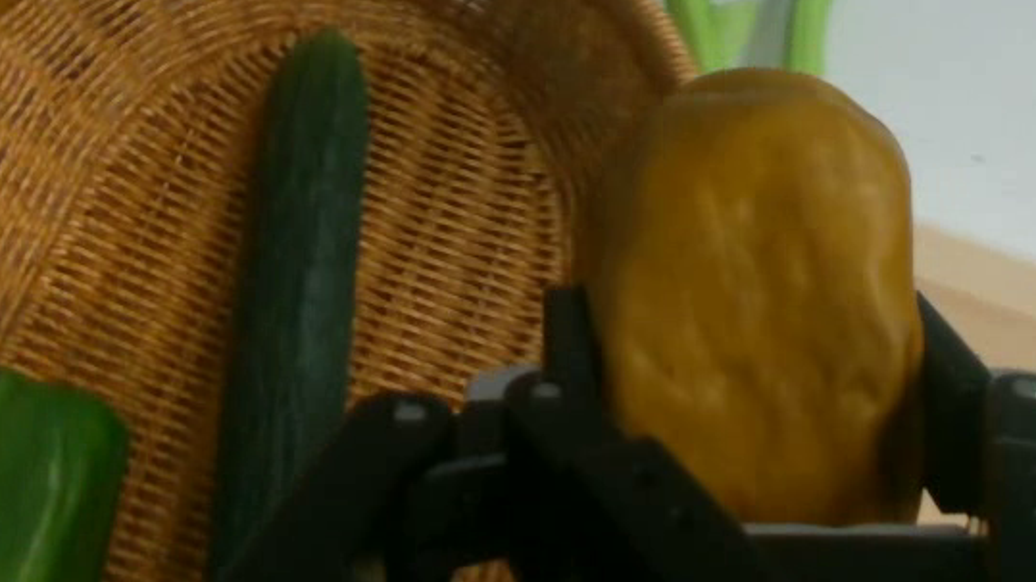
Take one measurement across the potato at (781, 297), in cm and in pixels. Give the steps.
Actual size ≈ 4.2 cm
Opposite edges: (593, 312), (913, 288)
Size in the image = √((913 - 593)² + (312 - 288)²) = 321 px
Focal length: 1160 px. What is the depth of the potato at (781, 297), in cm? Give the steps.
Depth = focal length × actual size / size in the image = 1160 × 4.2 / 321 = 15.2 cm
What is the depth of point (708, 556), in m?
0.10
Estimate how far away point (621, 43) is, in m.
0.39
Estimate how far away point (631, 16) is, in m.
0.38
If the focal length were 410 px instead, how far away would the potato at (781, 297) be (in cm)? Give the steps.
Depth = focal length × actual size / size in the image = 410 × 4.2 / 321 = 5.4 cm
